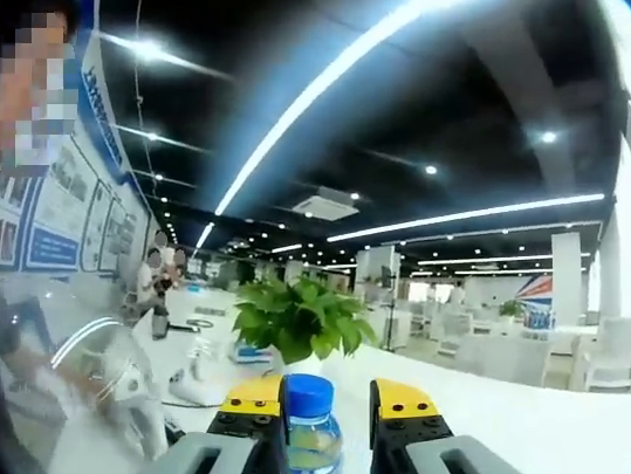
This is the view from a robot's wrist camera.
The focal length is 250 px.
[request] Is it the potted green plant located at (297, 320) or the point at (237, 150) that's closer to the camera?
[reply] That would be the potted green plant located at (297, 320).
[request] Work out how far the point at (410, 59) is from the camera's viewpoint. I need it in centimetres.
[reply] I'd say 157.5 centimetres.
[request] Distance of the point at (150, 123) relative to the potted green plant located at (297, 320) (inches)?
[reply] Around 143.1 inches, point to point.
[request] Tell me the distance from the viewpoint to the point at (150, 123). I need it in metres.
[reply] The point at (150, 123) sits about 2.676 metres away.
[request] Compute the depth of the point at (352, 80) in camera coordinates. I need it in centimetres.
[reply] Close to 196.1 centimetres.
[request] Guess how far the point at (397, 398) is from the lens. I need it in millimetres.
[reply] Maybe 77 millimetres.
